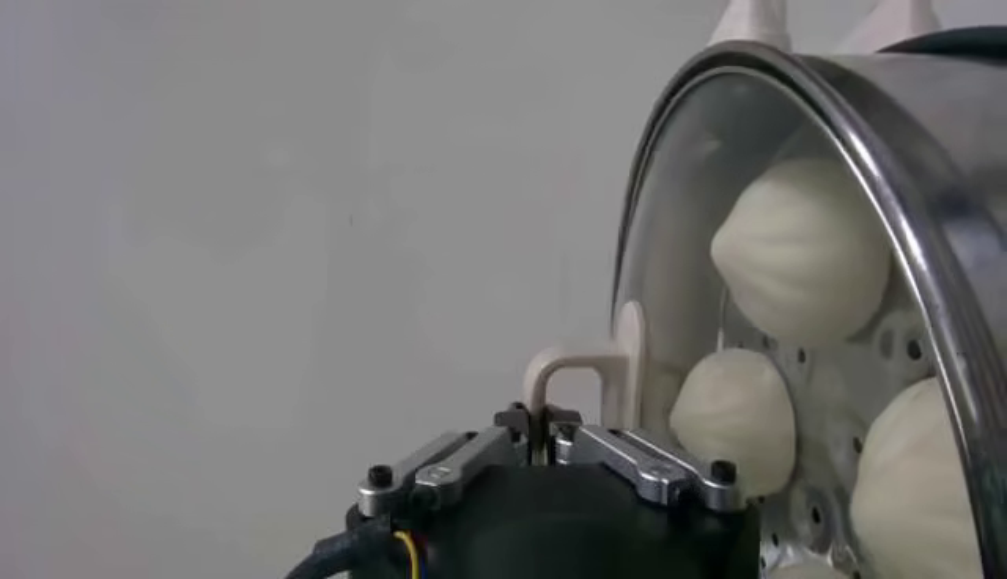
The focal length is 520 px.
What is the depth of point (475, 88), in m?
0.53
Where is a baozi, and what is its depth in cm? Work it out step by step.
Position in the image: (798, 250)
Edges: (755, 181), (852, 332)
Span in pixels = sqrt((852 - 755)**2 + (332 - 181)**2) = 179 px
True span ~ 7.0 cm
Distance = focal length * true span / span in pixels = 520 * 7.0 / 179 = 20.3 cm
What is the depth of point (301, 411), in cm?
53.2
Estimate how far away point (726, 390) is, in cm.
26.5
